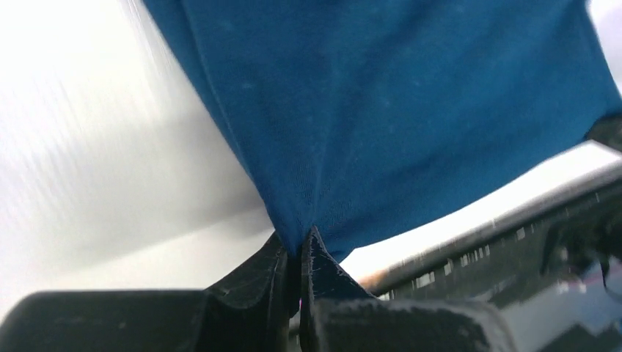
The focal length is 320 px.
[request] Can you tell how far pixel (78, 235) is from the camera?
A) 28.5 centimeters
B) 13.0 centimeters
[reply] B
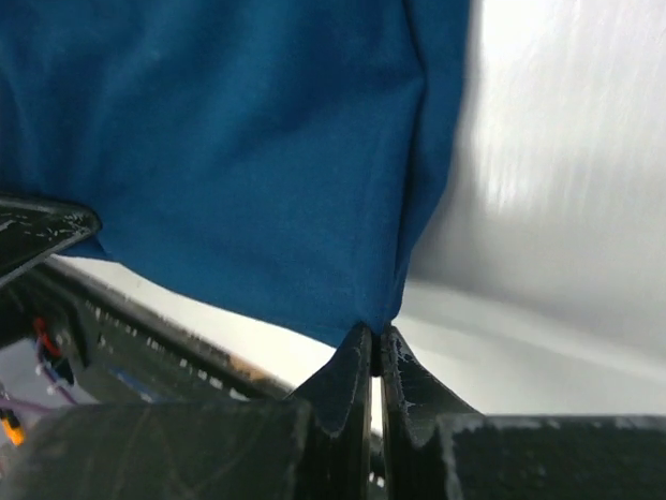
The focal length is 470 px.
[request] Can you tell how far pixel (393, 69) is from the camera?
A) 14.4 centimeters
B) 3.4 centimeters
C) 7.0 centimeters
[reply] A
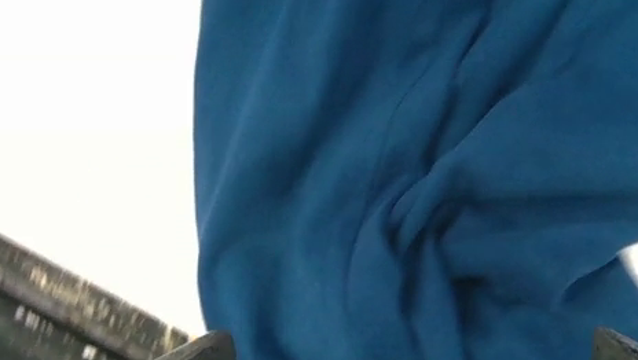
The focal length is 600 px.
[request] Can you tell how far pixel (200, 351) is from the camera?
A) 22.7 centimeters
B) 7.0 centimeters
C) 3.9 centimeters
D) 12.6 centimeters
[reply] D
